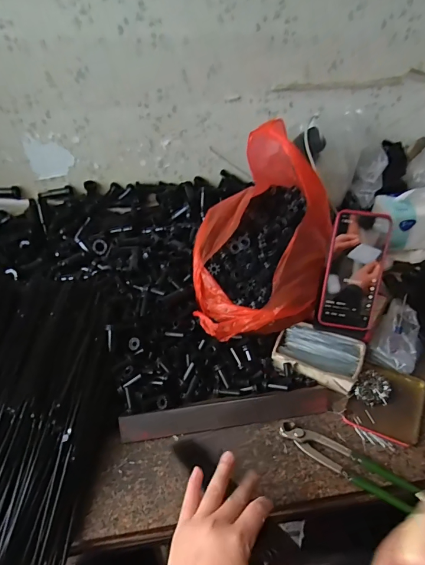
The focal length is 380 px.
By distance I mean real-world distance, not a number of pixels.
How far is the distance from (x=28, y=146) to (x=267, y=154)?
454 mm

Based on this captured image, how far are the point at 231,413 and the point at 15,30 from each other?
26.05 inches

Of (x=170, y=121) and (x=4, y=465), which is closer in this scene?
(x=4, y=465)

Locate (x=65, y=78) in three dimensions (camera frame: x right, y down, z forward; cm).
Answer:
(-23.9, -32.2, 72.4)

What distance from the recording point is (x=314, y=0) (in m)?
0.708

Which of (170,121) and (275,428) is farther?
(170,121)

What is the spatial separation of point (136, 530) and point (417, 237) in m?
0.709

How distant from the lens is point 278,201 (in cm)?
66.5

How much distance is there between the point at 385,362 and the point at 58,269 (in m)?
0.562

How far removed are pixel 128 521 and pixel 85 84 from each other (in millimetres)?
696

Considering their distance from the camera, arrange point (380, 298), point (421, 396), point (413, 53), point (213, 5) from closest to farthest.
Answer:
point (421, 396) < point (380, 298) < point (213, 5) < point (413, 53)

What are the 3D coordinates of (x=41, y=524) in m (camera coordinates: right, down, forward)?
(-0.184, 0.263, 0.371)

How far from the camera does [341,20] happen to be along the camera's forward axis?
2.408 feet

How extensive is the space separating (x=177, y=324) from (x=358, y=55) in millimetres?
603

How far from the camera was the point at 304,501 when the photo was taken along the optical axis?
411 millimetres

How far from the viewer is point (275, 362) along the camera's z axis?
0.548 metres

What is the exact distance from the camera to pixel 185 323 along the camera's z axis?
564mm

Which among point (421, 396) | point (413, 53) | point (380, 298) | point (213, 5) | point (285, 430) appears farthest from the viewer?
point (413, 53)

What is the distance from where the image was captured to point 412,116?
0.862 metres

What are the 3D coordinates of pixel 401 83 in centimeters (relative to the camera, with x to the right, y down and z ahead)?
(37.7, -37.6, 81.6)

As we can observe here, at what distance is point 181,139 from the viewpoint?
81.2 centimetres

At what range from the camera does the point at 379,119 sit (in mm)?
858

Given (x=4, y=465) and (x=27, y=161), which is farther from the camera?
(x=27, y=161)
